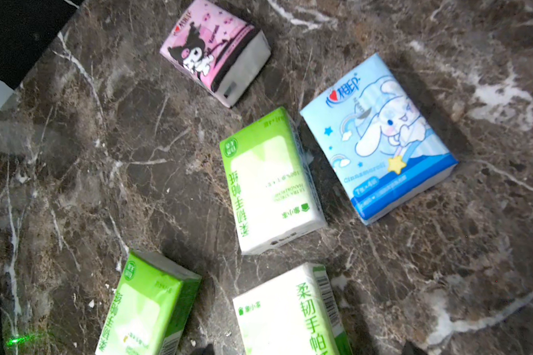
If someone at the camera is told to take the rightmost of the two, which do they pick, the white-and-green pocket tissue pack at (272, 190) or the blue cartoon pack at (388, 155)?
The blue cartoon pack.

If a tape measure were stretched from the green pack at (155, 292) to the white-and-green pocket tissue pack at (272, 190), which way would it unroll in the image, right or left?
Right.

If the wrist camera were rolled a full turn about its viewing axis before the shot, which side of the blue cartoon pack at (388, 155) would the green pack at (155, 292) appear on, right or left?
Left.

